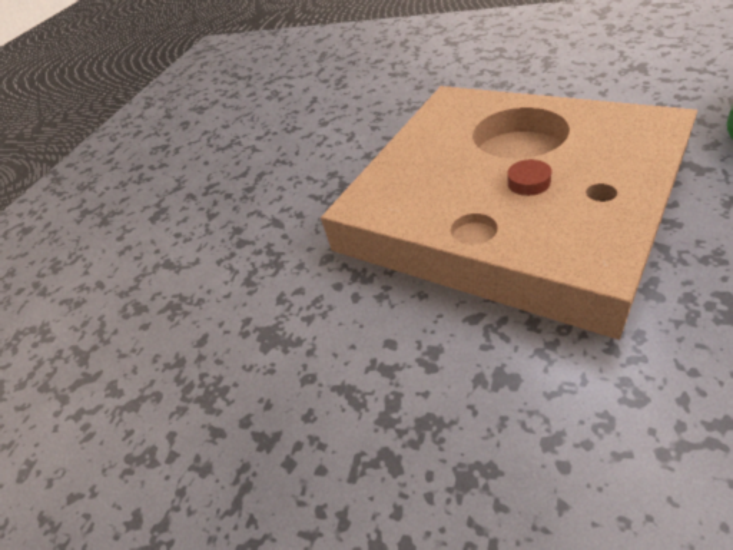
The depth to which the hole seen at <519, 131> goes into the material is 0.6 inches.
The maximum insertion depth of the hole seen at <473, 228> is 0.2 inches.
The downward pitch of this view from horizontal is 45 deg.
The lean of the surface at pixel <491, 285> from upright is 0 deg.
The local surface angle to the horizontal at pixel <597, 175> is 0 deg.
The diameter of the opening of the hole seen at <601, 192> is 0.5 inches.
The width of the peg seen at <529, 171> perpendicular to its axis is 0.8 inches.
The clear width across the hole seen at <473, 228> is 0.8 inches.
